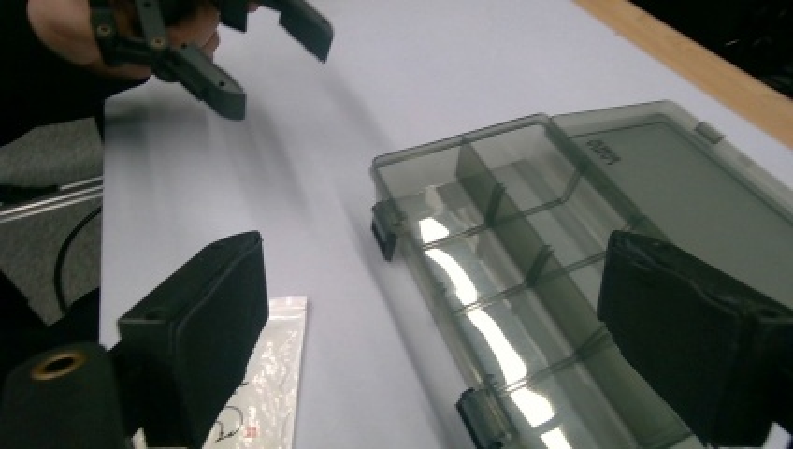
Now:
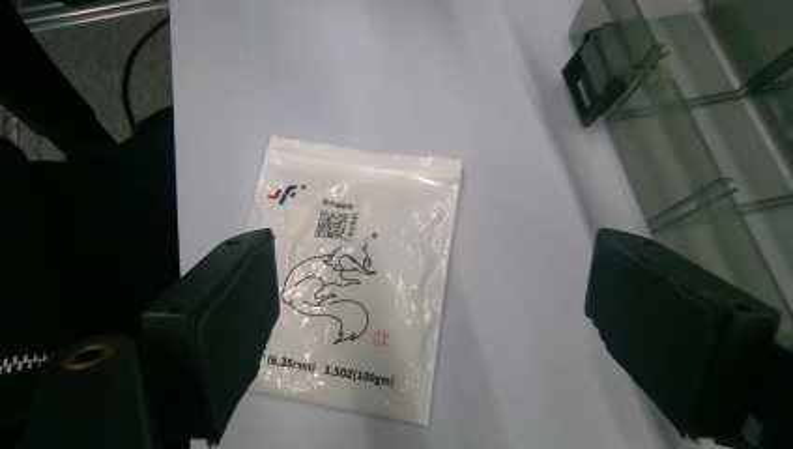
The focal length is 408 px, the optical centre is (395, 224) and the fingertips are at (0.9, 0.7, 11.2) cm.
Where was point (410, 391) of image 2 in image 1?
out of view
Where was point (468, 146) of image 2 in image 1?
[312, 286]
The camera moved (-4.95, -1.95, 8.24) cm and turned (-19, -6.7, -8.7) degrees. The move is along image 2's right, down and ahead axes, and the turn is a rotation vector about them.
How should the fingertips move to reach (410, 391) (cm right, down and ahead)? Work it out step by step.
Same point in image 1: out of view, so can't triangulate
Depth by eye ≈ 13.7 cm
Right of the camera = (x − centre x) × depth ÷ focal length = (410 − 395) × 13.7 ÷ 408 = 0.5 cm
Down from the camera = (y − centre y) × depth ÷ focal length = (391 − 224) × 13.7 ÷ 408 = 5.6 cm
Offset = (right, down, depth) − fingertips = (0.5, 5.6, 13.7) − (0.9, 0.7, 11.2) = (-0.4, 4.9, 2.5) cm
If I closed now, would that point be between the fingertips? no
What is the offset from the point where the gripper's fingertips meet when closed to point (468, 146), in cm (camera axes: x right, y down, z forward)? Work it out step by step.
Same point in image 1: (312, 286)
Lens distortion: small
With the camera's turn undone = (312, 286) rotated by (19, 6.7, 8.7) degrees = (362, 140)
Shift in x = 362 − 468 = -106 px
Pixels from centre = 362 − 395 = -33 px
Depth = (focal length × move right − pixels from centre × move ahead) ÷ shift = (408 × (-4.95) − (-33) × 8.24) ÷ (-106) = (-2019.6 − (-271.92)) ÷ (-106) = -1747.68 ÷ (-106) = 16.5 cm
Right of the camera = (x − centre x) × depth ÷ focal length = (468 − 395) × 16.5 ÷ 408 = 3.0 cm
Down from the camera = (y − centre y) × depth ÷ focal length = (146 − 224) × 16.5 ÷ 408 = -3.2 cm
Offset = (right, down, depth) − fingertips = (3.0, -3.2, 16.5) − (0.9, 0.7, 11.2) = (2.1, -3.9, 5.3) cm
If I closed now, would that point be between the fingertips? no
